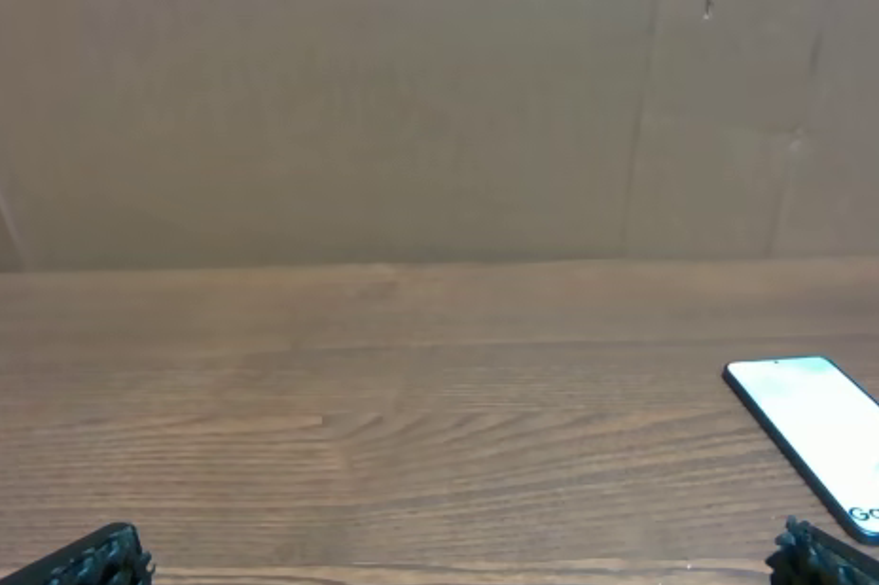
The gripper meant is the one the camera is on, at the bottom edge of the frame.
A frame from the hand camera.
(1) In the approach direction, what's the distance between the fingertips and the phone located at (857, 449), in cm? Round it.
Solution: 21
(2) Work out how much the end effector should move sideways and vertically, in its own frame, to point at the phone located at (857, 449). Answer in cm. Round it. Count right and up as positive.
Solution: (23, -14)
